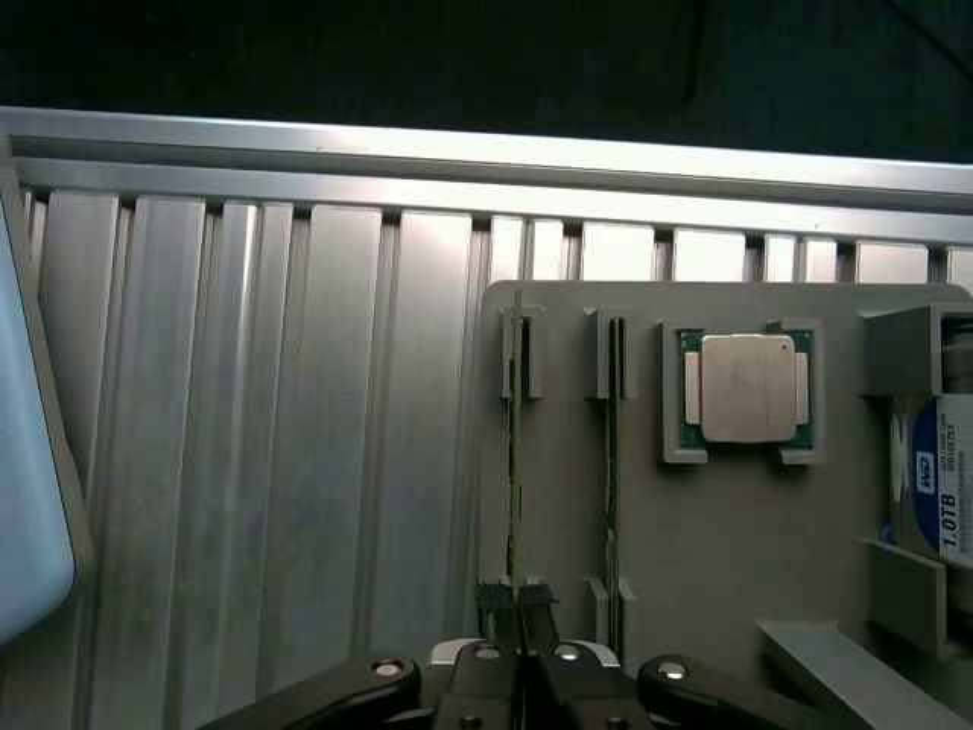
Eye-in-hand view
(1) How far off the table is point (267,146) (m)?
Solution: 0.000
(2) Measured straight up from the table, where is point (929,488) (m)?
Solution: 0.037
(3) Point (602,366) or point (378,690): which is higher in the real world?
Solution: point (378,690)
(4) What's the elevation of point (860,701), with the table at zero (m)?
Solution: 0.067
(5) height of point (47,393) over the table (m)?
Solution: 0.030
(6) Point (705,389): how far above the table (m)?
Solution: 0.022
